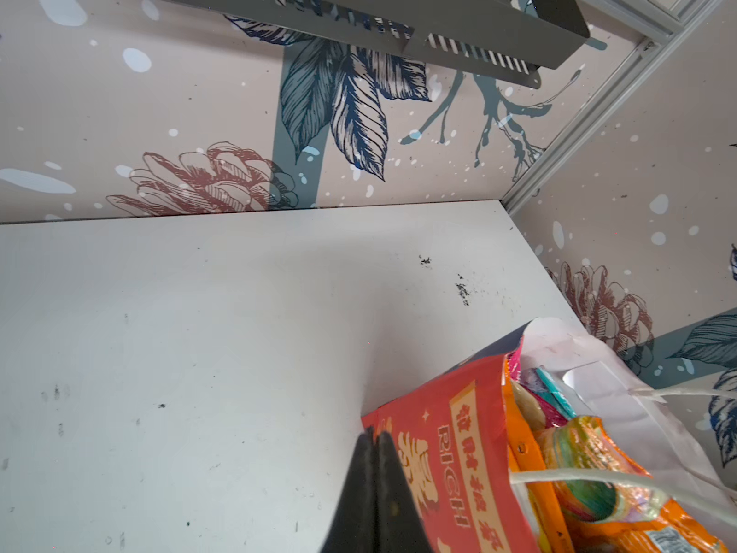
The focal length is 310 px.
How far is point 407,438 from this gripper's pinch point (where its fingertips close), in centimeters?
21.8

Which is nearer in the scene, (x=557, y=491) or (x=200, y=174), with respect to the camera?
(x=557, y=491)

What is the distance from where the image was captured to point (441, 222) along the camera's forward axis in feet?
2.292

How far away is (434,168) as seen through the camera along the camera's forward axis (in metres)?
0.657

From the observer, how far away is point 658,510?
196 mm

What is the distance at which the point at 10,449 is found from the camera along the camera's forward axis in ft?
0.975

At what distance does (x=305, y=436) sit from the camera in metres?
0.388

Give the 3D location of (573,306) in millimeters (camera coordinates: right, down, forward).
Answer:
(510, 68, 767)

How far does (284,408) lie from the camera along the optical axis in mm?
396

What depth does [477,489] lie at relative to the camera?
0.197m

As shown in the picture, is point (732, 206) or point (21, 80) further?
point (732, 206)

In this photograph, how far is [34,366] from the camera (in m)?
0.332

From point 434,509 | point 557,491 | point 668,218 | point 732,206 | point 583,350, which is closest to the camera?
point 557,491

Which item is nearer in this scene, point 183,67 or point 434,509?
point 434,509

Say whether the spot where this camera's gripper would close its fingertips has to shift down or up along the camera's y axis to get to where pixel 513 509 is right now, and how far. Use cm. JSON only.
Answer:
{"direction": "down", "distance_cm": 6.9}

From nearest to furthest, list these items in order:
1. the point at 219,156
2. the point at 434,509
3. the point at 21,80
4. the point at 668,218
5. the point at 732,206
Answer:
1. the point at 434,509
2. the point at 21,80
3. the point at 219,156
4. the point at 732,206
5. the point at 668,218

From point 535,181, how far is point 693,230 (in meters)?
0.326

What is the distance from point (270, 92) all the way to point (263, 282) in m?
0.245

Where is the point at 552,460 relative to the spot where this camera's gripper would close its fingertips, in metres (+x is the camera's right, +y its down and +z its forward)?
(0.128, 0.071, 0.124)

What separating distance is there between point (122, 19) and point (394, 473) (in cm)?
43.1

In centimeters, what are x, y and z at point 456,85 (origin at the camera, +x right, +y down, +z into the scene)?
(14.7, -29.8, 51.0)

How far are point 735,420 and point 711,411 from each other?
0.098 ft

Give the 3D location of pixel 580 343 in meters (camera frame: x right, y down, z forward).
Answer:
(0.185, 0.054, 0.270)

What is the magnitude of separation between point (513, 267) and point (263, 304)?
548mm

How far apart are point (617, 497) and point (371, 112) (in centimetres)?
50.1

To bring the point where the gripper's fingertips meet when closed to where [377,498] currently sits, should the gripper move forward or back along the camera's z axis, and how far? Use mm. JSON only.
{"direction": "back", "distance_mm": 28}

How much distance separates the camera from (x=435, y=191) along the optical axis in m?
0.721
